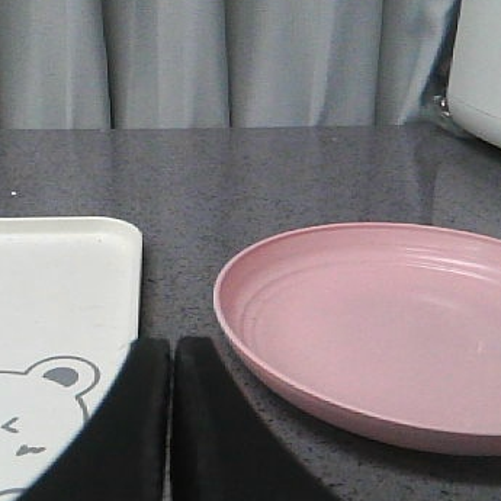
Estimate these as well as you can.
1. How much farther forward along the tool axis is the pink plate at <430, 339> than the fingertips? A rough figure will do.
About 21 centimeters.
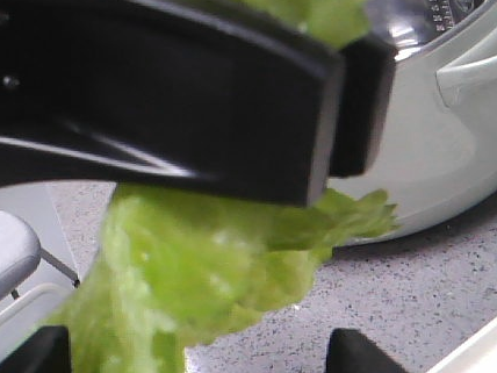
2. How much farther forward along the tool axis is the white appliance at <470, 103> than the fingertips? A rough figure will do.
About 23 centimeters.
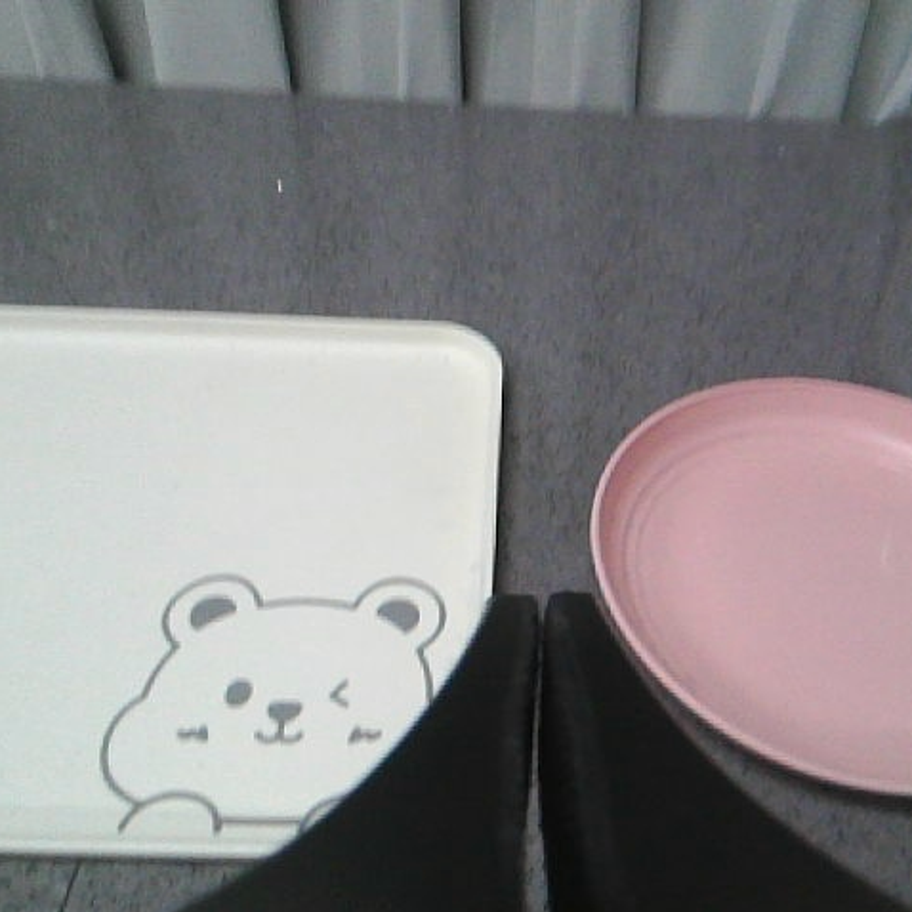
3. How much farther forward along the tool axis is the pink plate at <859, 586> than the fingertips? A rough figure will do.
About 23 centimeters.
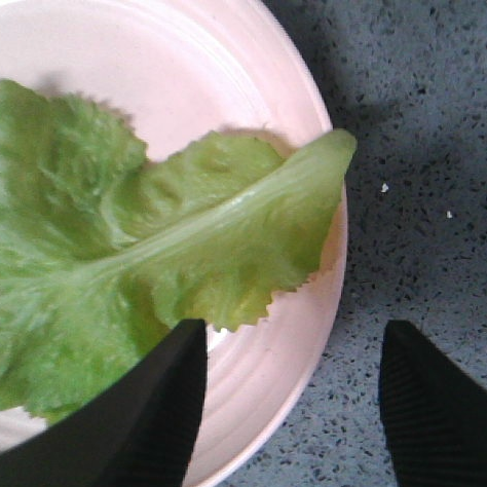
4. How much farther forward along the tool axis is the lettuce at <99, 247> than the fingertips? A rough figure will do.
About 5 centimeters.
